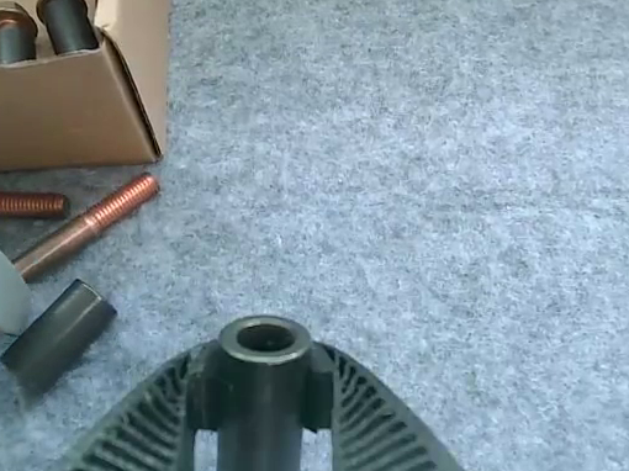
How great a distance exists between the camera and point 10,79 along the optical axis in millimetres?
167

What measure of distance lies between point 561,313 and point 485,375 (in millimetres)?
36

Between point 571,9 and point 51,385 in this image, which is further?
point 571,9

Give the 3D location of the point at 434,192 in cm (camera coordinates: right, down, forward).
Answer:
(4.6, -1.6, 21.0)

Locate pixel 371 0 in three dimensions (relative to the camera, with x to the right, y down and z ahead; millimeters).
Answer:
(25, -103, 248)

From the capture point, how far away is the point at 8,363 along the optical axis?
176 mm

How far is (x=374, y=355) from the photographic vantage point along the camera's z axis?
0.186 meters

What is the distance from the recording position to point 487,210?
0.679 ft

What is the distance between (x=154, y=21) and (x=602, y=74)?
0.180m

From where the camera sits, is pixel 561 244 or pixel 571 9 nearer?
pixel 561 244

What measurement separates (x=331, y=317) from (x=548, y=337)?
0.243ft

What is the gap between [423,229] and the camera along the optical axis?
205mm

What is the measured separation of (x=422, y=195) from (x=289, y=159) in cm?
5.3

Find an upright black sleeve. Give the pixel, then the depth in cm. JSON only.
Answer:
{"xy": [255, 432], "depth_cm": 11.4}

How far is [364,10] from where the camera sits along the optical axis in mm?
245

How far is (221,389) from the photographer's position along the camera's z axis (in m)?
0.113

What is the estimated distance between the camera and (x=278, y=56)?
236 millimetres
